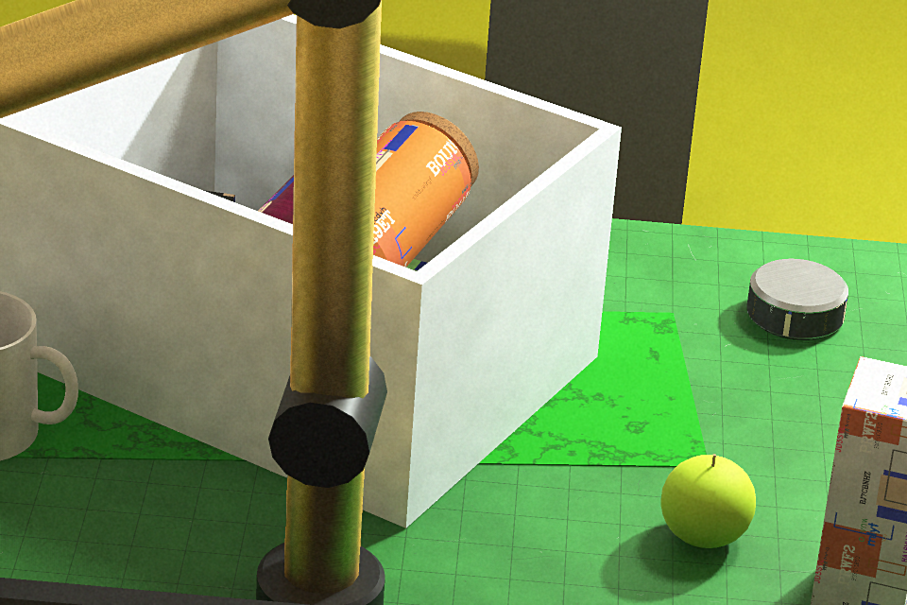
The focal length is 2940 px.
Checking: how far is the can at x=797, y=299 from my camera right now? 2.51 metres
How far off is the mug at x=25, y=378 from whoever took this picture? 2.27 metres
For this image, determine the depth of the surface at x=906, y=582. 2.15 metres
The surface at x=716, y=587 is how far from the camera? 2.21 metres
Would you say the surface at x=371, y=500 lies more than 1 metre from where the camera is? yes
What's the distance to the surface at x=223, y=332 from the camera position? 2.26 metres
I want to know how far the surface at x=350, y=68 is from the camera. 1.90 metres
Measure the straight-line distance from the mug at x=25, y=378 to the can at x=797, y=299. 0.67 metres
